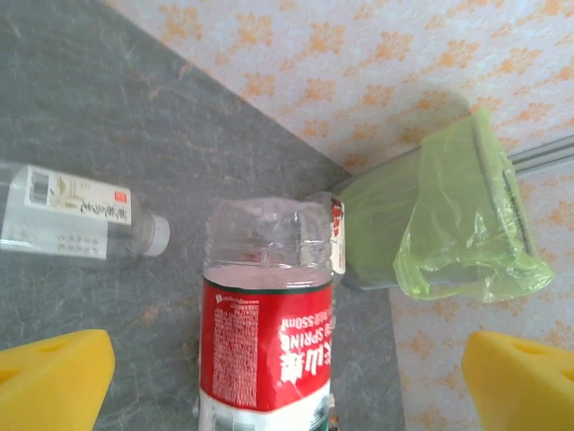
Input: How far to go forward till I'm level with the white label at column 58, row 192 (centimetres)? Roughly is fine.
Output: 18 centimetres.
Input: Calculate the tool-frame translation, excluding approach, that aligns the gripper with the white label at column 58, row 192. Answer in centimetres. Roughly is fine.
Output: Left by 17 centimetres, down by 3 centimetres.
